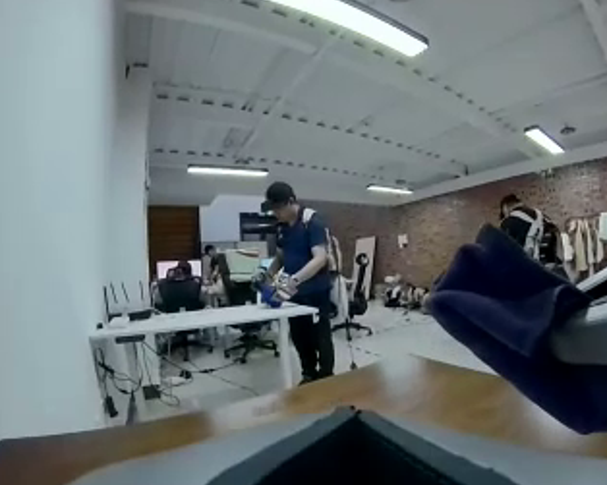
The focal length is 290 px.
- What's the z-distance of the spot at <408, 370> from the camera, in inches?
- 24.9 in.
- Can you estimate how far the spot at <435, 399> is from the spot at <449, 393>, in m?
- 0.037 m.
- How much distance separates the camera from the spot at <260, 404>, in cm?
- 54.3 cm.
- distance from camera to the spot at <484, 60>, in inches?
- 77.9 in.
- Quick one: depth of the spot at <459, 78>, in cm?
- 225.6 cm.
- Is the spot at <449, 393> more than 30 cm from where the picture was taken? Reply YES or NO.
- YES.
